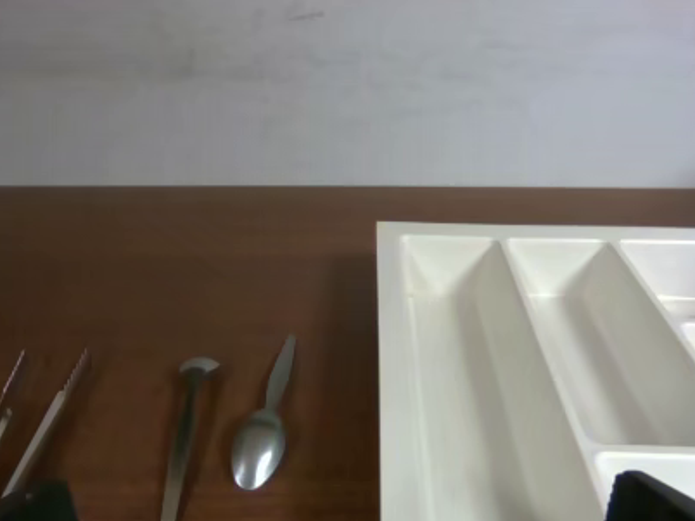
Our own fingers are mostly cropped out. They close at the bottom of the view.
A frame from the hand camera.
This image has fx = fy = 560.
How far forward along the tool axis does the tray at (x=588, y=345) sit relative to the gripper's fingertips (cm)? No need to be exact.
27 centimetres

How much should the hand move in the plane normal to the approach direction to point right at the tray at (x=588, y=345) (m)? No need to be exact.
right 0.17 metres and down 0.13 metres

